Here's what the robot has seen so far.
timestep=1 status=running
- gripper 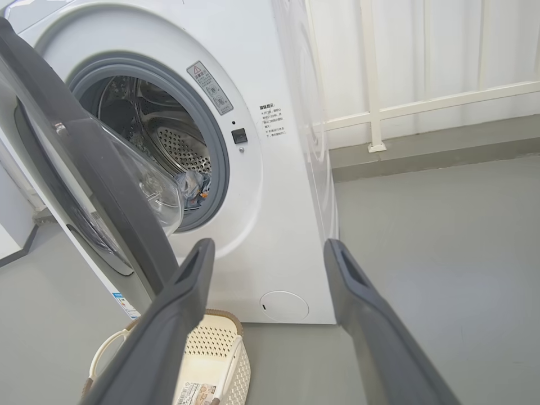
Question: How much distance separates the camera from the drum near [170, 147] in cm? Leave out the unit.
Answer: 77

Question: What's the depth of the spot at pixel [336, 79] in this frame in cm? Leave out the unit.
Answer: 104

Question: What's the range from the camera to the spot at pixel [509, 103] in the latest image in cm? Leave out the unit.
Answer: 102

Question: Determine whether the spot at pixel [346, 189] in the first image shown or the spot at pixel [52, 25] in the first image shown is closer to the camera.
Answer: spot at pixel [52, 25] in the first image shown

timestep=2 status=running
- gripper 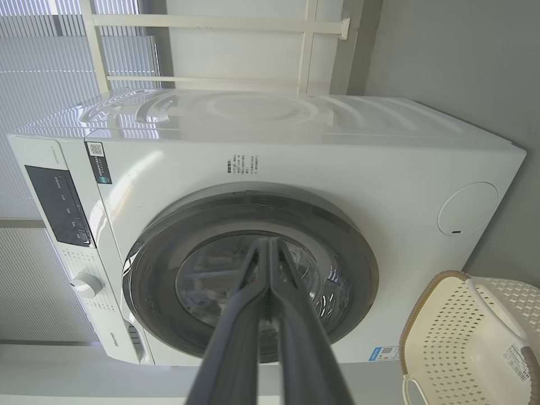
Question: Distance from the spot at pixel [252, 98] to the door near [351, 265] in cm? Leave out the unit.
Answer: 41

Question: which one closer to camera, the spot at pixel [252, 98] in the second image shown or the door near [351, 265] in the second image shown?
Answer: door near [351, 265] in the second image shown

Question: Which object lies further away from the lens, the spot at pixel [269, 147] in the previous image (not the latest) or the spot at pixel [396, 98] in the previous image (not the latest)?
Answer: spot at pixel [396, 98] in the previous image (not the latest)

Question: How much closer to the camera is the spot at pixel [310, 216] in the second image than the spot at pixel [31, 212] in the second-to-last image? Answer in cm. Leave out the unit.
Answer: 112

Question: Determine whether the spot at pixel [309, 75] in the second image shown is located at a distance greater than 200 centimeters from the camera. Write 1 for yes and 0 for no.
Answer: 0

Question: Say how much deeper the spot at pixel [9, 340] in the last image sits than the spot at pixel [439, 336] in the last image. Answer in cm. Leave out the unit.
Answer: 123

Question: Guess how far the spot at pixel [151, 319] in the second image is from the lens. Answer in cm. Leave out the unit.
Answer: 51

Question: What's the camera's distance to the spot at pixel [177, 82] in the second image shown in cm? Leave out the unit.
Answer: 105

